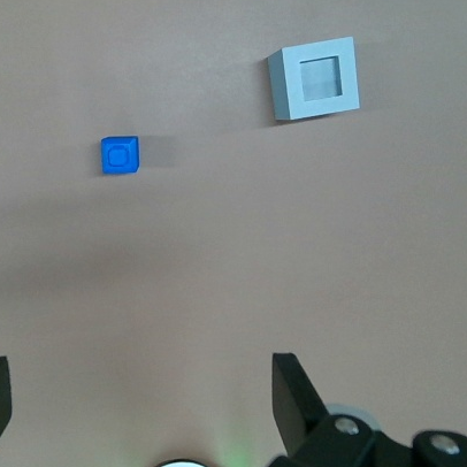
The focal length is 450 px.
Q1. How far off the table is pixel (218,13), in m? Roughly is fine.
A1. It's 0.00 metres up.

